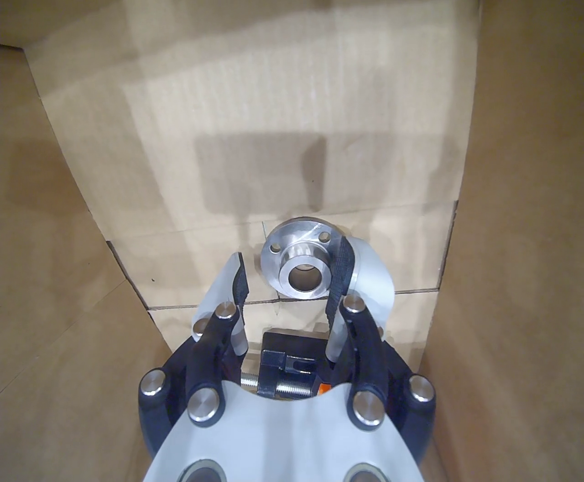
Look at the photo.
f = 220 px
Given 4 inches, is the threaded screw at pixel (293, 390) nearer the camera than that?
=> no
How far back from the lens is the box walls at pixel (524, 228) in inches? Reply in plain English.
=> Maybe 3.0 inches.
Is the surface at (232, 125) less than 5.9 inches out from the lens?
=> yes
